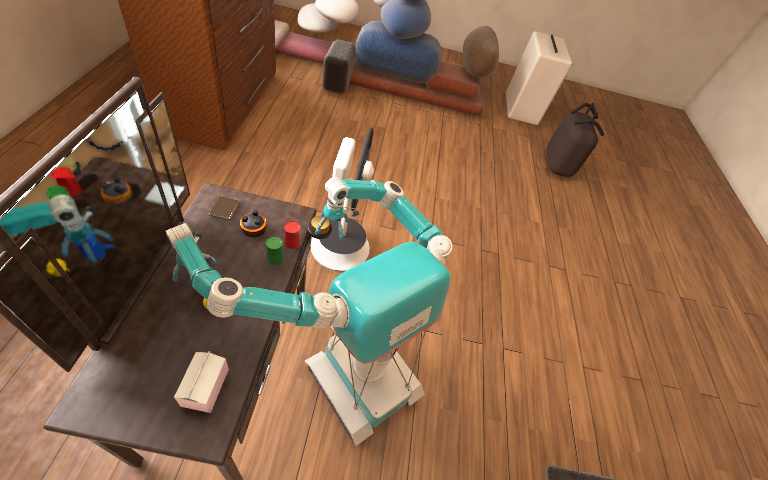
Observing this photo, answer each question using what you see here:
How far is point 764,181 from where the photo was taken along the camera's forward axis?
381.9 cm

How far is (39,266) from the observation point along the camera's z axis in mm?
1027

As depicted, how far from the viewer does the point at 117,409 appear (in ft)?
4.12

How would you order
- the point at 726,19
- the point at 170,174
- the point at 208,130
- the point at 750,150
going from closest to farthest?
the point at 170,174 → the point at 208,130 → the point at 750,150 → the point at 726,19

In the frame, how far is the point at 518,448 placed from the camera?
212.7 centimetres

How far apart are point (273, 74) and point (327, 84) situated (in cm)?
50.9

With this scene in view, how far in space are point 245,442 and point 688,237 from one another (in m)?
3.82

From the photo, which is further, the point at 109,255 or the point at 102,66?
the point at 102,66

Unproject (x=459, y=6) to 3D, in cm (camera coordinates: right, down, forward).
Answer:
(86.7, -268.1, 460.3)

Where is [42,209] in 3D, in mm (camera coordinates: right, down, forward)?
(-851, -76, 999)

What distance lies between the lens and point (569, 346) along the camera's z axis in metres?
2.58

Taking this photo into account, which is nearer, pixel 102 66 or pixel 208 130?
pixel 208 130

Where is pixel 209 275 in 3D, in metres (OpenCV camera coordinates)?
(-0.537, 0.109, 1.233)

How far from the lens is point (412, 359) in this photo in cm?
233.1

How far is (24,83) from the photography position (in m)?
2.88

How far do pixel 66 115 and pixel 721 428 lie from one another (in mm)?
4959

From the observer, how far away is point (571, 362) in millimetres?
2511

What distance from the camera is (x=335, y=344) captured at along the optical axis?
2.01 m

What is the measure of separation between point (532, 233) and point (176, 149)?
8.460 feet

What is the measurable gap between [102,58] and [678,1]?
5.74 m

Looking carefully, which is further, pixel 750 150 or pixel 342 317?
pixel 750 150

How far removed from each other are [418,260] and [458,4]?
4.21 metres

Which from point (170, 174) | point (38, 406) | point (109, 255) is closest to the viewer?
point (109, 255)
